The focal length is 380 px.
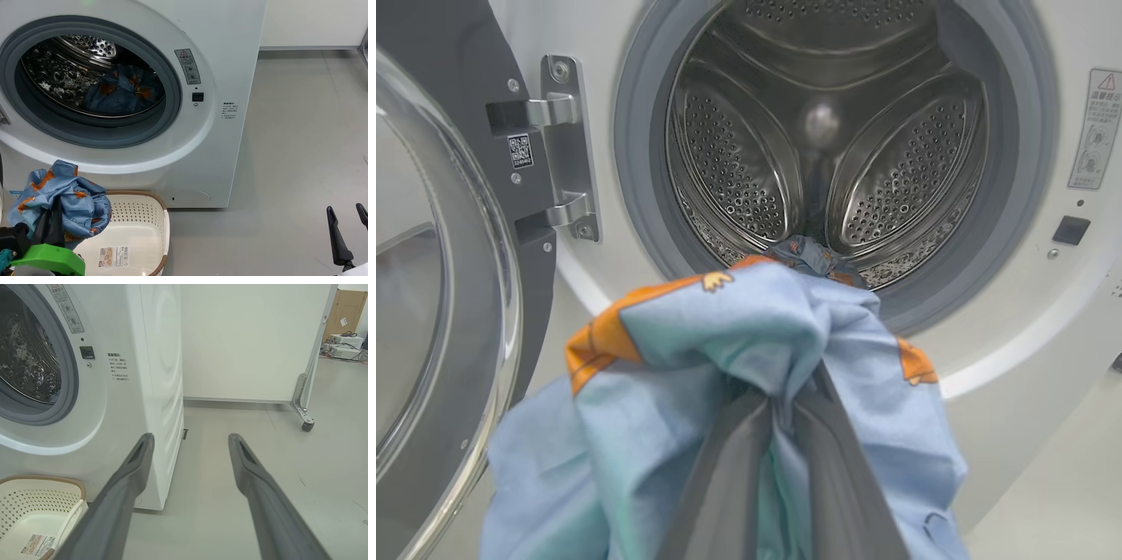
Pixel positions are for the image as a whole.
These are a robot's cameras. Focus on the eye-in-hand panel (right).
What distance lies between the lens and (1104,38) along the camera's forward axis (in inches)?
8.45

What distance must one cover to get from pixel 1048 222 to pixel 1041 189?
2.9cm

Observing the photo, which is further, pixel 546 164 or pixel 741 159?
pixel 741 159

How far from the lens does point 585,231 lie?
34.8 cm

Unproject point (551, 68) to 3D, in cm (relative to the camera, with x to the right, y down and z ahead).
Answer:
(-14.6, -15.7, 29.2)

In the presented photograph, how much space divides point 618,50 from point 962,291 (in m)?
0.333

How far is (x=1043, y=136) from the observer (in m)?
0.252

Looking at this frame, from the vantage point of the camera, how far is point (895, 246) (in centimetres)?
65.3

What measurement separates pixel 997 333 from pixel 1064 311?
0.056 m

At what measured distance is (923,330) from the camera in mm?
346

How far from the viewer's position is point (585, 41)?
0.284 meters

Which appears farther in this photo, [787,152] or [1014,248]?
[787,152]

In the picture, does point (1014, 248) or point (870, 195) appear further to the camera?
point (870, 195)

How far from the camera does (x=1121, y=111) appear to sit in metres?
0.231

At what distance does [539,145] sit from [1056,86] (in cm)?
36.1

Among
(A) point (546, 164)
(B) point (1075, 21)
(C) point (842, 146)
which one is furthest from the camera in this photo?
(C) point (842, 146)

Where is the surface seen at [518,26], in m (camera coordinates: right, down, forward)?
(-0.159, -0.176, 0.271)

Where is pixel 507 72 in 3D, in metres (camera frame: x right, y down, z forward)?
(-0.153, -0.132, 0.251)

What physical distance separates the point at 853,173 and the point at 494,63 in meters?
0.516

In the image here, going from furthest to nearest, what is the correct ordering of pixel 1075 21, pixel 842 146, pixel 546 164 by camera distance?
pixel 842 146 → pixel 546 164 → pixel 1075 21

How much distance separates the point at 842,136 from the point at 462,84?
1.664ft

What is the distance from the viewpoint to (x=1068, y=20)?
0.708 feet

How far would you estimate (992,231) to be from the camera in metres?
0.290
